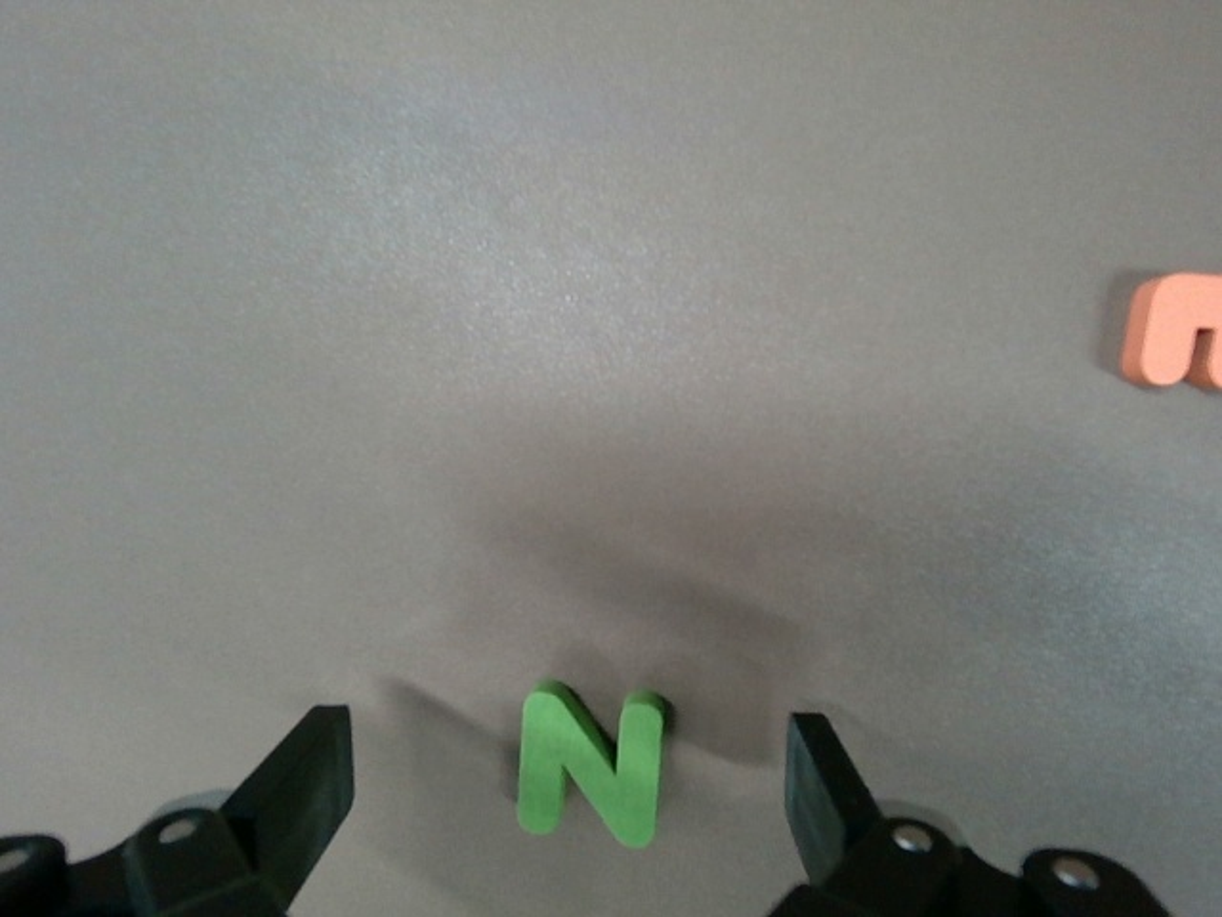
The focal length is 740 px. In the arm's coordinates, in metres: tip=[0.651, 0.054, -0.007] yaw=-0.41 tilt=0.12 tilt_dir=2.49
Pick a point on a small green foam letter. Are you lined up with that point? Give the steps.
Small green foam letter: pixel (562, 736)
Going straight down, the gripper lands at: (570, 746)
Gap right in the image ≈ 0.000 m
Gap up in the image ≈ 0.007 m
Image right, in the arm's axes = (cos(yaw), sin(yaw)) = (cos(-0.41), sin(-0.41)) = (0.917, -0.399)
Image up, in the arm's axes = (-sin(yaw), cos(yaw)) = (0.399, 0.917)
Move = gap right * image right + gap up * image up = 0.000 * (0.917, -0.399) + 0.007 * (0.399, 0.917) = (0.003, 0.006) m
New position = tip + move = (0.651, 0.054) + (0.003, 0.006) = (0.654, 0.060) m
Distance to move = sqrt(0.003^2 + 0.006^2) = 0.007 m
Lined up (within 0.02 m)? 0.007 < 0.02, so yes
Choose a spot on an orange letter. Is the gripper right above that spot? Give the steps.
Orange letter: pixel (1177, 306)
Going straight down, the gripper lands at: (570, 746)
Gap right in the image ≈ 0.116 m
Gap up in the image ≈ 0.091 m
Image right, in the arm's axes = (cos(yaw), sin(yaw)) = (cos(-0.41), sin(-0.41)) = (0.917, -0.399)
Image up, in the arm's axes = (-sin(yaw), cos(yaw)) = (0.399, 0.917)
Move = gap right * image right + gap up * image up = 0.116 * (0.917, -0.399) + 0.091 * (0.399, 0.917) = (0.143, 0.037) m
New position = tip + move = (0.651, 0.054) + (0.143, 0.037) = (0.794, 0.091) m
Distance to move = sqrt(0.143^2 + 0.037^2) = 0.148 m
Lined up (within 0.02 m)? 0.148 >= 0.02, so no
